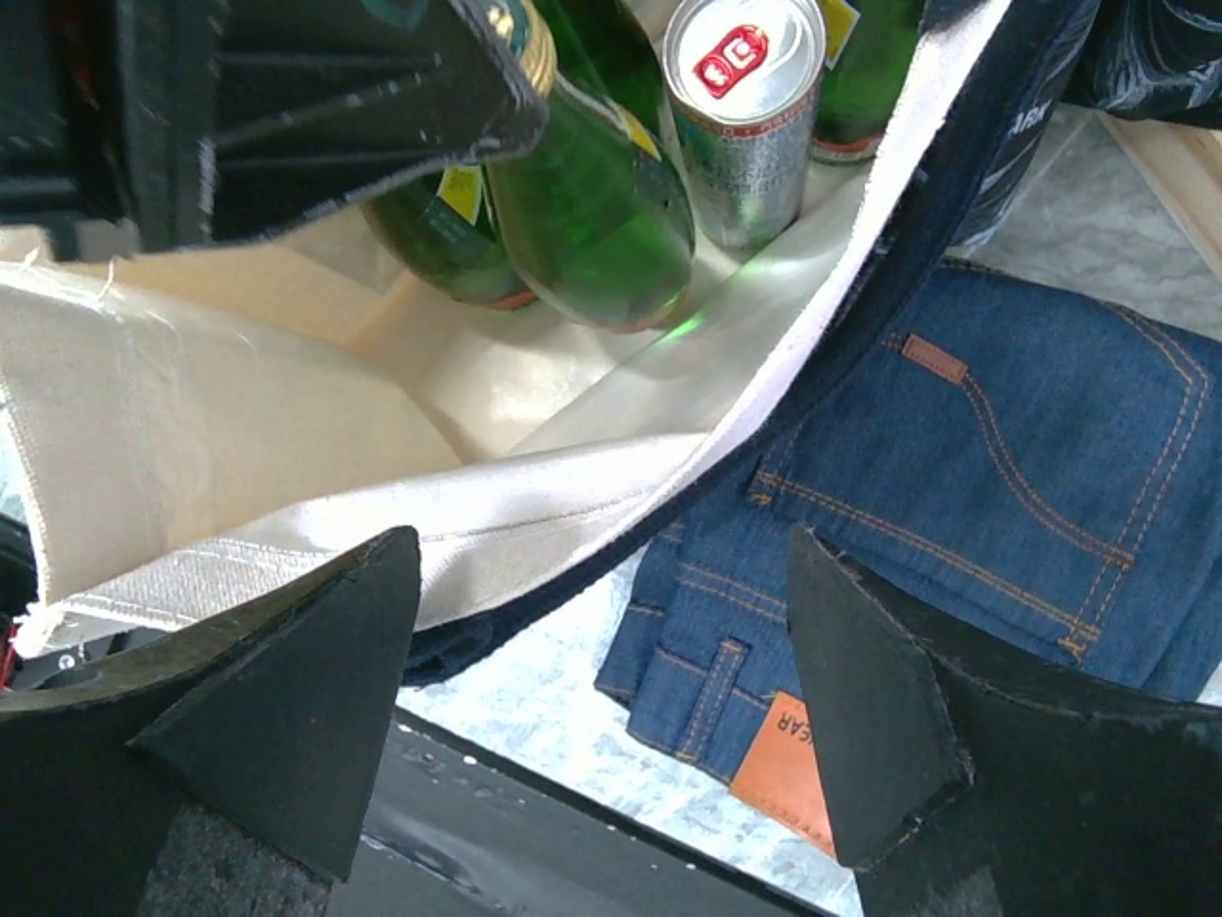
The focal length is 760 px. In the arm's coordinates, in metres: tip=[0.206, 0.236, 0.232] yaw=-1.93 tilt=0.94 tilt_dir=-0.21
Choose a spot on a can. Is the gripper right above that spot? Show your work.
Can: pixel (739, 58)
Going straight down, the gripper lands at: (597, 548)
Offset right in the image: about 0.024 m
Offset up in the image: about 0.150 m
Image right, in the arm's axes = (cos(yaw), sin(yaw)) = (cos(-1.93), sin(-1.93)) = (-0.352, -0.936)
Image up, in the arm's axes = (-sin(yaw), cos(yaw)) = (0.936, -0.352)
Move = offset right * image right + offset up * image up = 0.024 * (-0.352, -0.936) + 0.150 * (0.936, -0.352) = (0.132, -0.075) m
Target = tip + move = (0.206, 0.236) + (0.132, -0.075) = (0.338, 0.161) m
Distance to move = sqrt(0.132^2 + (-0.075)^2) = 0.152 m
Lined up (within 0.02 m)? 0.152 >= 0.02, so no
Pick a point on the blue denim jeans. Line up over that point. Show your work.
Blue denim jeans: pixel (1016, 457)
Going straight down, the gripper lands at: (597, 548)
Offset right in the image: about 0.134 m
Offset up in the image: about 0.027 m
Image right, in the arm's axes = (cos(yaw), sin(yaw)) = (cos(-1.93), sin(-1.93)) = (-0.352, -0.936)
Image up, in the arm's axes = (-sin(yaw), cos(yaw)) = (0.936, -0.352)
Move = offset right * image right + offset up * image up = 0.134 * (-0.352, -0.936) + 0.027 * (0.936, -0.352) = (-0.022, -0.135) m
Target = tip + move = (0.206, 0.236) + (-0.022, -0.135) = (0.184, 0.101) m
Distance to move = sqrt((-0.022)^2 + (-0.135)^2) = 0.137 m
Lined up already (within 0.02 m)? 0.137 >= 0.02, so no
